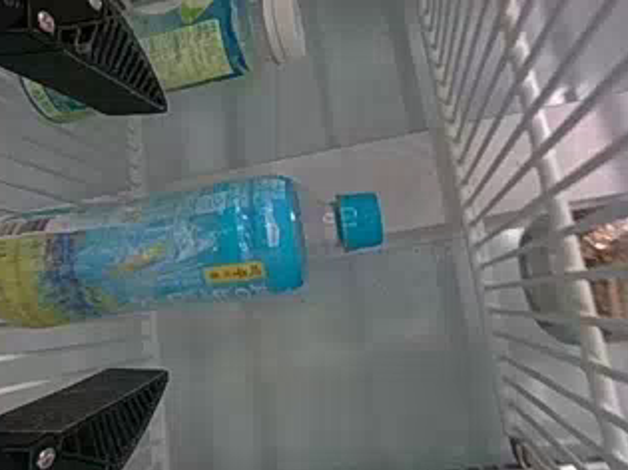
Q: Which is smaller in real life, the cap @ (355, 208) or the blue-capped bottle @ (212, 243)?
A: cap
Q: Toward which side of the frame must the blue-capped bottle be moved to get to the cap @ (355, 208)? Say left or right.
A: right
